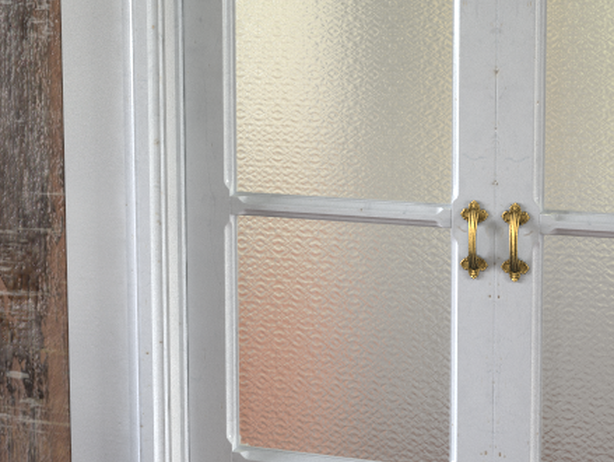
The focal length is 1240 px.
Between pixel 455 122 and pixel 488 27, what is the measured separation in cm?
16

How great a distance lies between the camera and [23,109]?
209 cm

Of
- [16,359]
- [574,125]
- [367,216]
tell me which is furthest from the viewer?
[16,359]

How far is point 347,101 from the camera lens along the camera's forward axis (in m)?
1.96

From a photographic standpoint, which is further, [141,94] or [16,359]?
[16,359]

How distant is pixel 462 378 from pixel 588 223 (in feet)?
1.06

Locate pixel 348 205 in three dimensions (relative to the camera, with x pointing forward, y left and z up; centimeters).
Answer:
(199, -7, 4)

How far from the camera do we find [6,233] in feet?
7.05

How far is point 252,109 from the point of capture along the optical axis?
6.62ft

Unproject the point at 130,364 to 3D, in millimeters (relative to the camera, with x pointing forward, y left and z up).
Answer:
(2110, 289, -216)

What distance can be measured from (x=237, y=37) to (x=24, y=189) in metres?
0.45

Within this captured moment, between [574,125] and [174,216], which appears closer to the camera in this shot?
[574,125]

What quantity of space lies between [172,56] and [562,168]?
0.65 m

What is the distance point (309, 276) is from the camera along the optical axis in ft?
6.71

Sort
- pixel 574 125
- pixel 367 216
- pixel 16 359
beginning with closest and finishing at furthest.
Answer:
pixel 574 125, pixel 367 216, pixel 16 359

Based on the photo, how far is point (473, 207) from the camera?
1.91 metres

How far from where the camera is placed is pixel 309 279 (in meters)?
2.05

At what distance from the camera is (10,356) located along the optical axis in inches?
86.4

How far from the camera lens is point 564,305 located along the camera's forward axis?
6.29 ft

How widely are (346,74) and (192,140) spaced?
0.28m

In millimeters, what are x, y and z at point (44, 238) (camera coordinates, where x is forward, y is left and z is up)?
(2125, 441, -10)

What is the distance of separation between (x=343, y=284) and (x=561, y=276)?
1.16 feet
